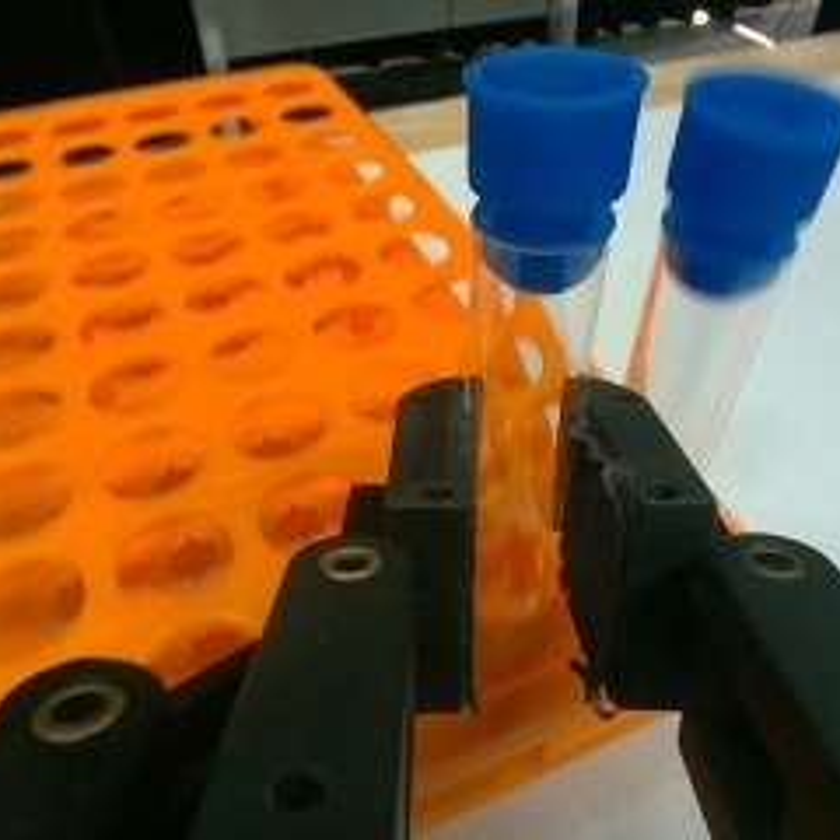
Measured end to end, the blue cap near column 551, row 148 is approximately 0.02 metres.
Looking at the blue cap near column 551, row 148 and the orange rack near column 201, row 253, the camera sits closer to the blue cap.
